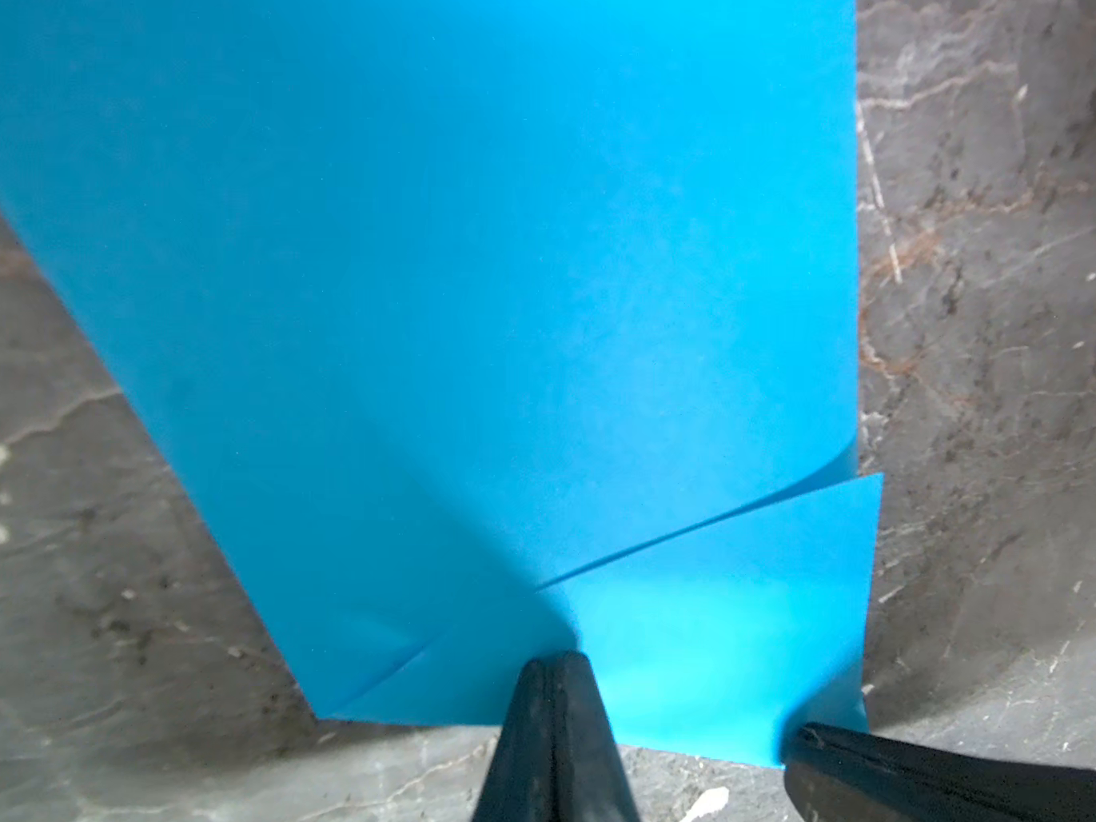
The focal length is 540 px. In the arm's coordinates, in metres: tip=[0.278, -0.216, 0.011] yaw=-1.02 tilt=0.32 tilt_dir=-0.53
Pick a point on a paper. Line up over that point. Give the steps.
Paper: pixel (584, 216)
Going straight down, the gripper lands at: (544, 684)
Error right in the image ≈ 0.004 m
Error up in the image ≈ 0.076 m
Image right, in the arm's axes = (cos(yaw), sin(yaw)) = (cos(-1.02), sin(-1.02)) = (0.523, -0.852)
Image up, in the arm's axes = (-sin(yaw), cos(yaw)) = (0.852, 0.523)
Move = error right * image right + error up * image up = 0.004 * (0.523, -0.852) + 0.076 * (0.852, 0.523) = (0.067, 0.036) m
New position = tip + move = (0.278, -0.216) + (0.067, 0.036) = (0.345, -0.180) m
Length of the move = sqrt(0.067^2 + 0.036^2) = 0.076 m
Lined up already (within 0.02 m)? 0.076 >= 0.02, so no
